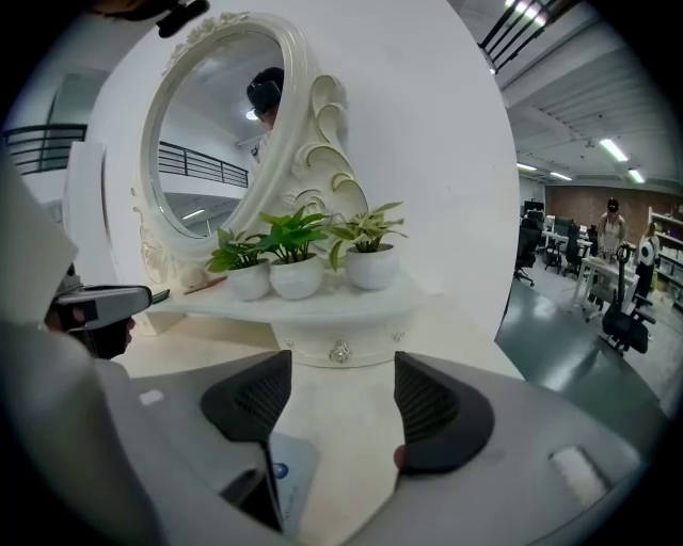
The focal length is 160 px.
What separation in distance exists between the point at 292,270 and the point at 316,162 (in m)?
0.176

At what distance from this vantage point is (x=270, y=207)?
0.242 m

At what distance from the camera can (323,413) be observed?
5.18 inches

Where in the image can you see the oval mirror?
[209,139]

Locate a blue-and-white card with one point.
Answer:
(287,477)

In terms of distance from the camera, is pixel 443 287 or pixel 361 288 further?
pixel 443 287

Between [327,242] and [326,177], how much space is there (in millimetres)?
102

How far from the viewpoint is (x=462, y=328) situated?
20.9 cm

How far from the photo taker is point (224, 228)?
0.252m

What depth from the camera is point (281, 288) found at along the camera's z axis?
0.163 m

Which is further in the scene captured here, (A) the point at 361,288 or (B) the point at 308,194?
(B) the point at 308,194

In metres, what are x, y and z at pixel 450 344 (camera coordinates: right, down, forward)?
(0.152, 0.099, 0.187)

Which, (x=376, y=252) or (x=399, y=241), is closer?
(x=376, y=252)

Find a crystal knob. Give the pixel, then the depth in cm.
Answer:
(338, 349), 17.0 cm

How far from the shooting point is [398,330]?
169 millimetres

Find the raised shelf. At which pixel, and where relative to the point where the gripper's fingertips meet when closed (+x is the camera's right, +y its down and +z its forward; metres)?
(319, 304), offset (-0.015, -0.021, 0.058)

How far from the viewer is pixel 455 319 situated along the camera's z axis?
0.234 metres

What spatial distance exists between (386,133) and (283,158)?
168 mm

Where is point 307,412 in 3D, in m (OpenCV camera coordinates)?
(-0.033, 0.142, 0.133)

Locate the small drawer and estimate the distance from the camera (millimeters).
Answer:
(308, 342), 175 millimeters

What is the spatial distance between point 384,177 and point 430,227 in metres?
0.115

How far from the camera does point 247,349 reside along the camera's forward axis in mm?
228
